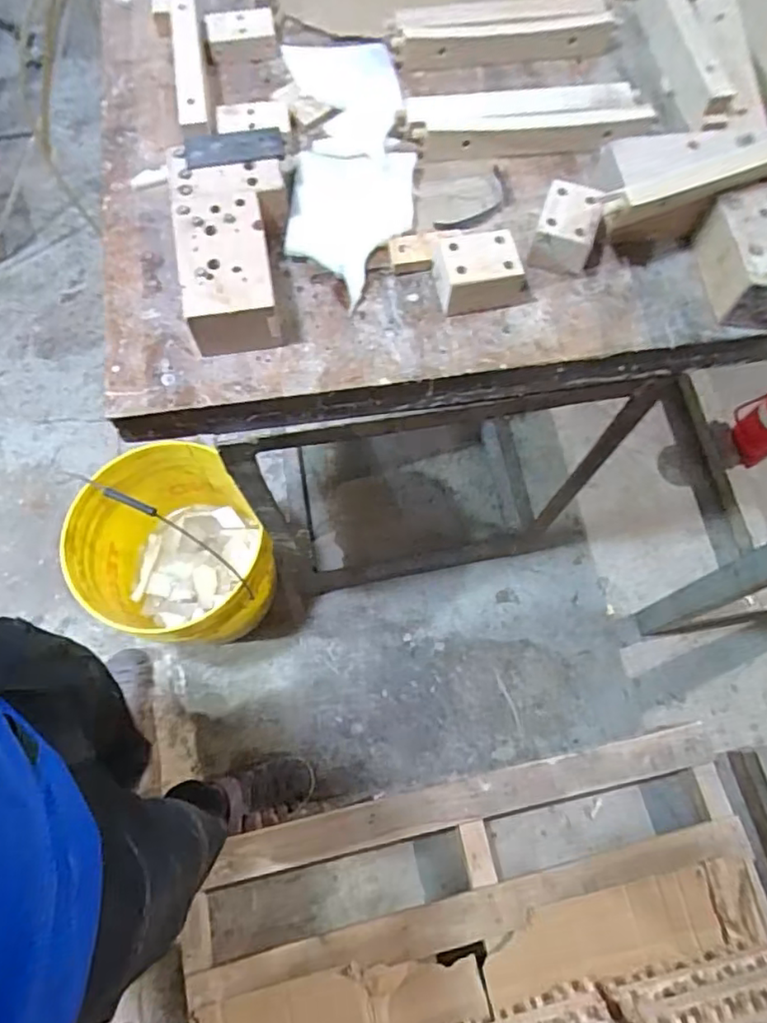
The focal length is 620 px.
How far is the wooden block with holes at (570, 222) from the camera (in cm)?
62.3
